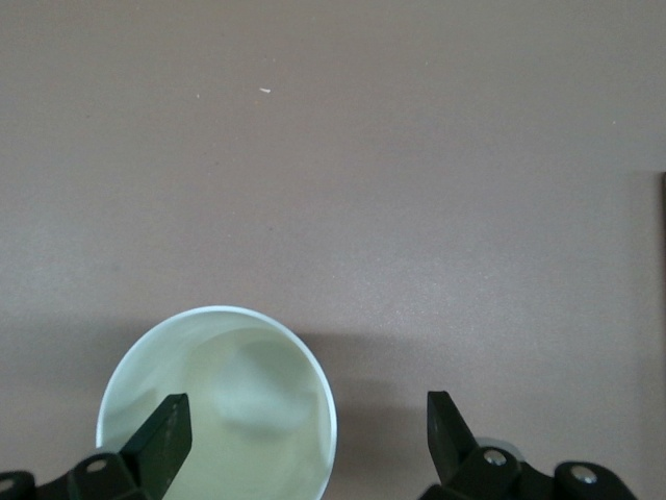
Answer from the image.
(1) How far away does the surface at x=146, y=434 sit from the point where this was shot (inches)?
Solution: 4.7 inches
(2) Which of the surface at x=40, y=151 and the surface at x=617, y=472 is at the front, depth-wise?
Solution: the surface at x=617, y=472
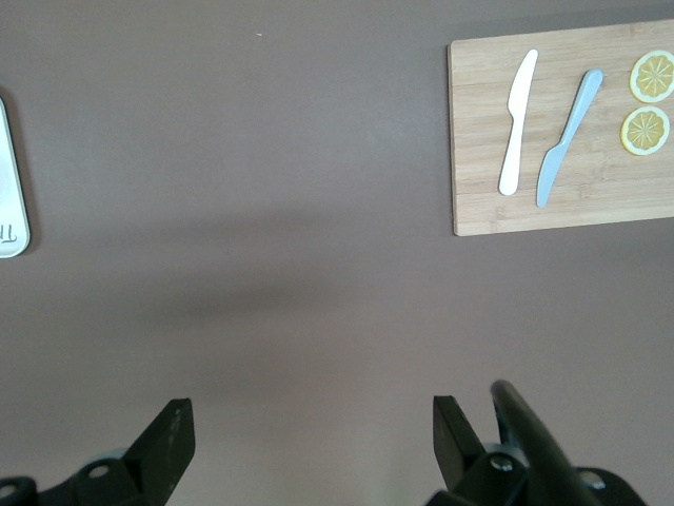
(3) How far away does the surface at x=614, y=144 sit from the point where this was shot (inches)?
Solution: 20.0 inches
